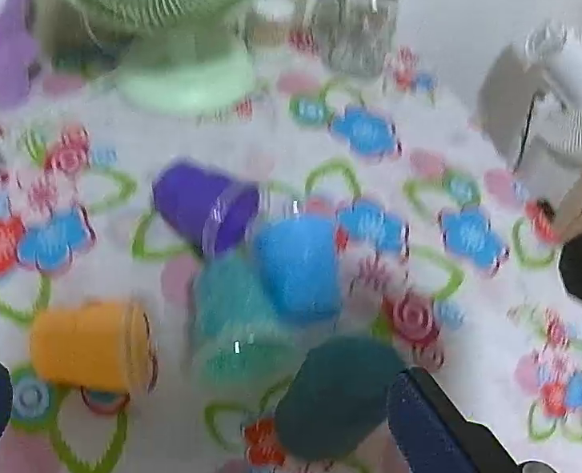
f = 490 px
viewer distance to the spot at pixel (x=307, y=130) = 55cm
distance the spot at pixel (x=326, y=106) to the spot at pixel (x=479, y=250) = 25cm
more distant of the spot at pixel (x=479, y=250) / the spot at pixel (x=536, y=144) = The spot at pixel (x=536, y=144)
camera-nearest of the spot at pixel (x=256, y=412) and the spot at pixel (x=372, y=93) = The spot at pixel (x=256, y=412)
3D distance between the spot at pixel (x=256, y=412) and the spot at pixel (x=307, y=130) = 32cm
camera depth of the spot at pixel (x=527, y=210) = 54cm
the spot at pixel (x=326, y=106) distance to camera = 59cm
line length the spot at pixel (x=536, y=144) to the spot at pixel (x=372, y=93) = 47cm
